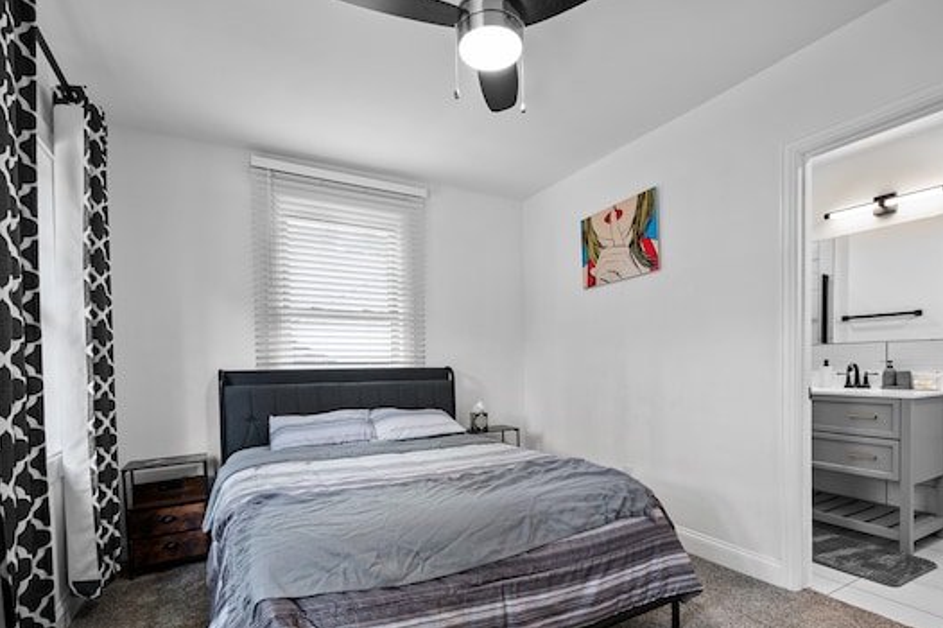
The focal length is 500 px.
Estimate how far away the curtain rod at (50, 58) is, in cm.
242.0
